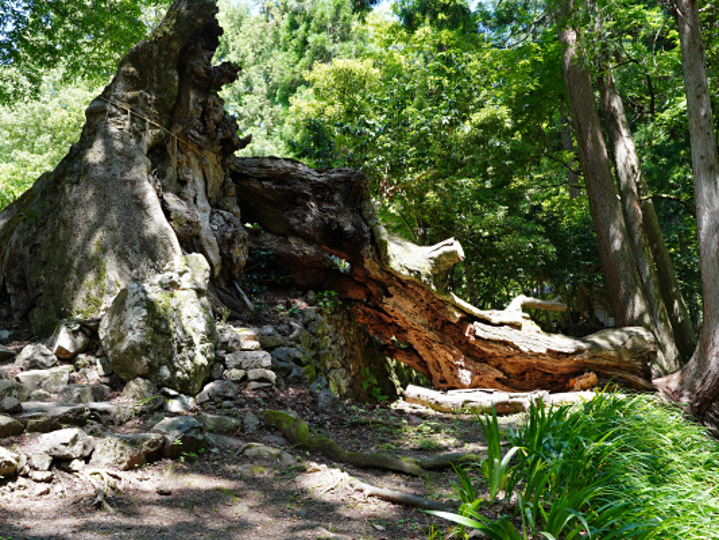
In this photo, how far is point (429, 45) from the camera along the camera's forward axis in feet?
41.4

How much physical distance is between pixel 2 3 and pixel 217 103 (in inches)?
145

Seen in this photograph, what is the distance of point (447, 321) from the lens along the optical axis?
27.5 feet

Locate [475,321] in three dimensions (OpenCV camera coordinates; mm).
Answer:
(1702, 763, 8305)

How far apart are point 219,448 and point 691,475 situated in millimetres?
3082

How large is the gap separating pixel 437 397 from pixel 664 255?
4979mm

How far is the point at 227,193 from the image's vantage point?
24.6 feet

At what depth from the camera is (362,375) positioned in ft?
28.6

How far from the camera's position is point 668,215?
1538cm

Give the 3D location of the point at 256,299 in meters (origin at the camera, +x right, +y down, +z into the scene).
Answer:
(-1.35, 0.38, 7.36)

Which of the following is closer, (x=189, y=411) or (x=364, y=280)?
(x=189, y=411)

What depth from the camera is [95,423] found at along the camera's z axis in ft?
12.5

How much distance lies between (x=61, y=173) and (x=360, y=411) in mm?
4138

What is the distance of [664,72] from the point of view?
33.3 feet

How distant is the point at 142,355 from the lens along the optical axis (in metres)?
4.60

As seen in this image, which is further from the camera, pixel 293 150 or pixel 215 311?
pixel 293 150

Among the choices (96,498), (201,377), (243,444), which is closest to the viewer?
(96,498)

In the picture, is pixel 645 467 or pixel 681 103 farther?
pixel 681 103

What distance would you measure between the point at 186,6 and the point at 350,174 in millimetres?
2891

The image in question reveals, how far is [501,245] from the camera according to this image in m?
11.3

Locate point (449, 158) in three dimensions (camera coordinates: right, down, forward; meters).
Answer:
(1.82, -2.25, 11.41)

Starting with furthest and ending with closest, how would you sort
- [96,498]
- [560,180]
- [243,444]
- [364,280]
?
[560,180] > [364,280] > [243,444] > [96,498]

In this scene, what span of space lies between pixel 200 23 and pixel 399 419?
17.1 feet
